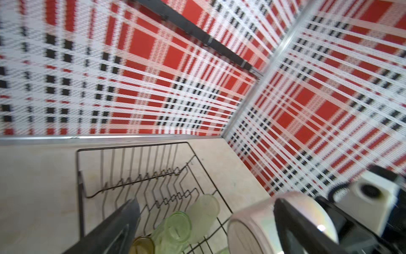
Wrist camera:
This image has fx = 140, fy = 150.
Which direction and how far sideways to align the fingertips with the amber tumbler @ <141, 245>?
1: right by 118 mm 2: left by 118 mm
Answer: 2
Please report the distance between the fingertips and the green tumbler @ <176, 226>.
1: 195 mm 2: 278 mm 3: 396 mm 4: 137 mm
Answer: 2
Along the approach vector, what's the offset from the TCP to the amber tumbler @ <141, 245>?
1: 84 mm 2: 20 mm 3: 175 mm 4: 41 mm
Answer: 1
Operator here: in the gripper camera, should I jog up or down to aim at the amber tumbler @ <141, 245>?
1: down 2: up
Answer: 1
